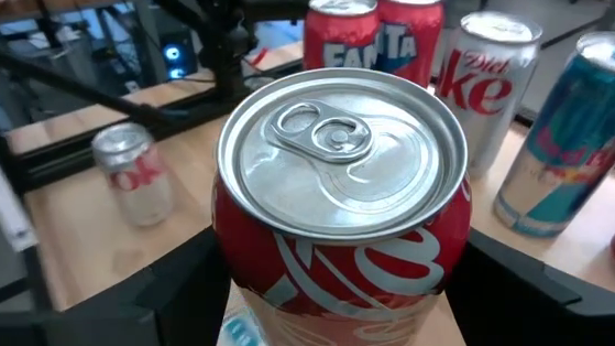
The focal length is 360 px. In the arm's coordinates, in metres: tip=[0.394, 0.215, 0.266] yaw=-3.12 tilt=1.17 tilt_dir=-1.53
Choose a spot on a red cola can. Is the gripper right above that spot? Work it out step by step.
Red cola can: pixel (344, 204)
Spot straight below the gripper: (346, 240)
Error right in the image ~ -0.001 m
Error up in the image ~ -0.016 m (measured in the arm's xy plane; from this camera angle, the point appears above the landing spot)
Image right, in the arm's axes = (cos(yaw), sin(yaw)) = (cos(-3.12), sin(-3.12)) = (-1.000, -0.022)
Image up, in the arm's axes = (-sin(yaw), cos(yaw)) = (0.022, -1.000)
Move = error right * image right + error up * image up = -0.001 * (-1.000, -0.022) + (-0.016) * (0.022, -1.000) = (0.001, 0.016) m
Target = tip + move = (0.394, 0.215) + (0.001, 0.016) = (0.395, 0.231) m
Length of the move = sqrt(0.001**2 + 0.016**2) = 0.016 m
Lined up (within 0.02 m)? 0.016 < 0.02, so yes
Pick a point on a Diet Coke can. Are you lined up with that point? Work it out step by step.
Diet Coke can: pixel (490, 83)
Spot straight below the gripper: (346, 240)
Error right in the image ~ 0.113 m
Error up in the image ~ 0.163 m
Image right, in the arm's axes = (cos(yaw), sin(yaw)) = (cos(-3.12), sin(-3.12)) = (-1.000, -0.022)
Image up, in the arm's axes = (-sin(yaw), cos(yaw)) = (0.022, -1.000)
Move = error right * image right + error up * image up = 0.113 * (-1.000, -0.022) + 0.163 * (0.022, -1.000) = (-0.109, -0.165) m
Target = tip + move = (0.394, 0.215) + (-0.109, -0.165) = (0.285, 0.050) m
Length of the move = sqrt((-0.109)**2 + (-0.165)**2) = 0.198 m
Lined up (within 0.02 m)? 0.198 >= 0.02, so no
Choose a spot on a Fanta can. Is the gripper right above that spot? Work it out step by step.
Fanta can: pixel (339, 32)
Spot straight below the gripper: (346, 240)
Error right in the image ~ 0.009 m
Error up in the image ~ 0.215 m
Image right, in the arm's axes = (cos(yaw), sin(yaw)) = (cos(-3.12), sin(-3.12)) = (-1.000, -0.022)
Image up, in the arm's axes = (-sin(yaw), cos(yaw)) = (0.022, -1.000)
Move = error right * image right + error up * image up = 0.009 * (-1.000, -0.022) + 0.215 * (0.022, -1.000) = (-0.004, -0.215) m
Target = tip + move = (0.394, 0.215) + (-0.004, -0.215) = (0.390, 0.000) m
Length of the move = sqrt((-0.004)**2 + (-0.215)**2) = 0.215 m
Lined up (within 0.02 m)? 0.215 >= 0.02, so no
